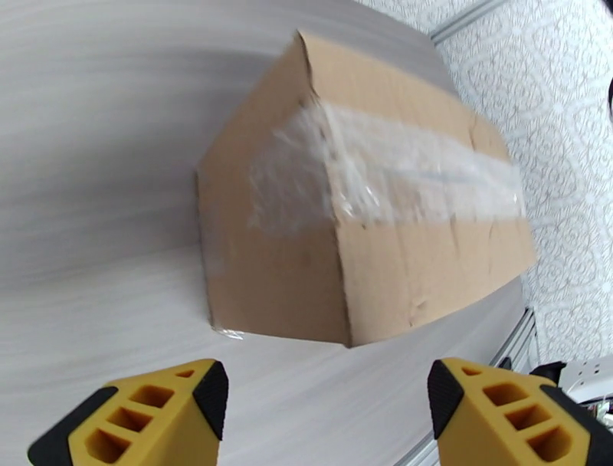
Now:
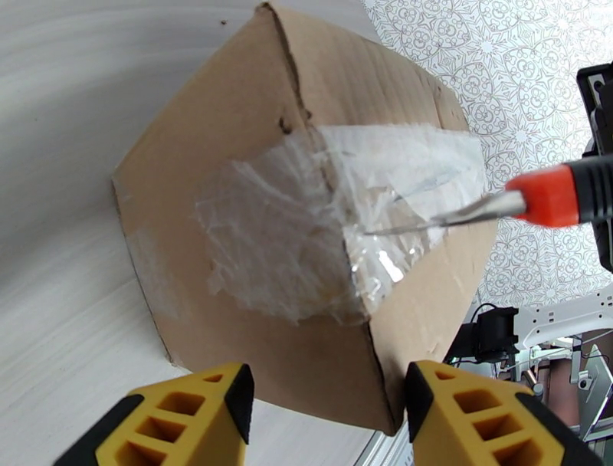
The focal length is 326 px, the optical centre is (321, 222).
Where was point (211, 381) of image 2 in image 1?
on the gripper
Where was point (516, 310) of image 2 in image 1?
[564, 364]
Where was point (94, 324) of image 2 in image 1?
[156, 275]
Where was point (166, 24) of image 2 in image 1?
[259, 65]
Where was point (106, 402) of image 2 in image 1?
[141, 339]
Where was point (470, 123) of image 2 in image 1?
[543, 186]
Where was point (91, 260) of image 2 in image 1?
[168, 227]
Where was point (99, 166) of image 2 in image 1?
[191, 161]
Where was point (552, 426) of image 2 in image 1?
on the gripper
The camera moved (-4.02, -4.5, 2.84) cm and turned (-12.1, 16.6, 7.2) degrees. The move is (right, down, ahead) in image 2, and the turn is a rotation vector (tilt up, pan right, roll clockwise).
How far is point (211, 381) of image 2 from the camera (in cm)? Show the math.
Same point in image 1: it moves with the camera, so can't triangulate
Depth ≈ 7.3 cm
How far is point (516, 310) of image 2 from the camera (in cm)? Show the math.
Same point in image 1: (564, 364)
Lens distortion: too large to triangulate
Depth ≈ 41.4 cm
